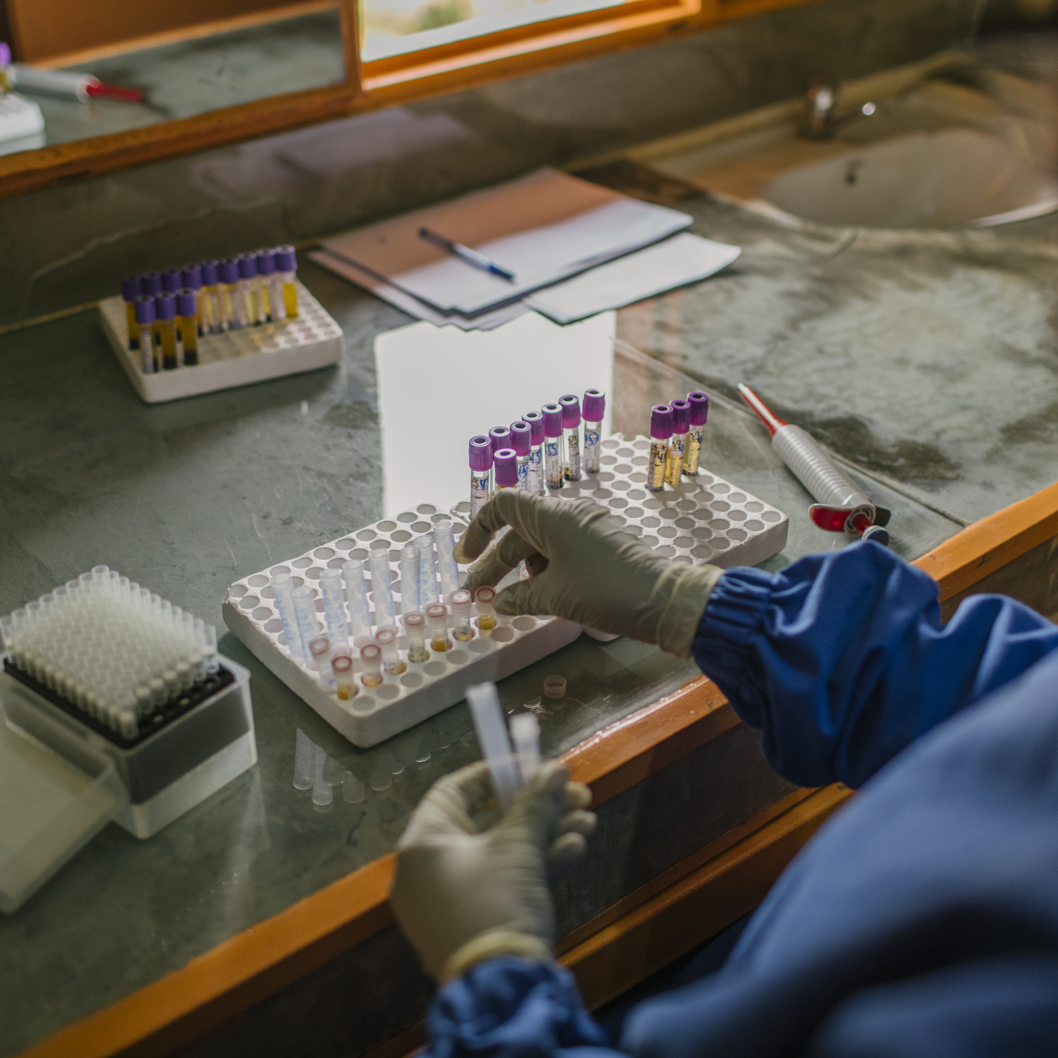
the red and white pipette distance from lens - 134 cm
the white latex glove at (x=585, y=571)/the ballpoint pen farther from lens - the ballpoint pen
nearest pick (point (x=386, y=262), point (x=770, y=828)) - point (x=770, y=828)
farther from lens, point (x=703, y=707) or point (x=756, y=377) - point (x=756, y=377)
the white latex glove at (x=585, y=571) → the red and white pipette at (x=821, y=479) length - 27 cm
